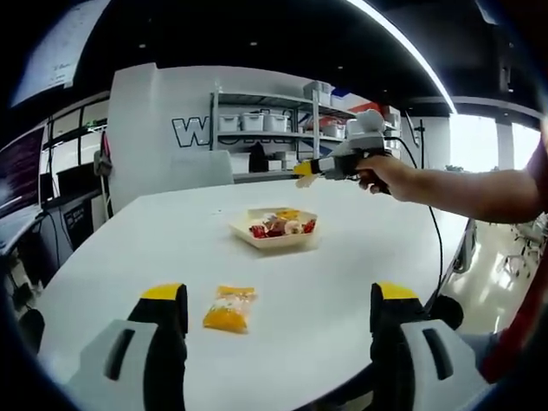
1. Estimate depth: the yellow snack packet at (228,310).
about 18cm
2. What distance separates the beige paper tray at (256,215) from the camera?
about 52cm
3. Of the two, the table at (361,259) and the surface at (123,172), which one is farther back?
the surface at (123,172)
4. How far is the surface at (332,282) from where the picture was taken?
about 25cm
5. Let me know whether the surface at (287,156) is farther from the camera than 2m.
yes
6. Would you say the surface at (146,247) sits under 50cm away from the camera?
yes
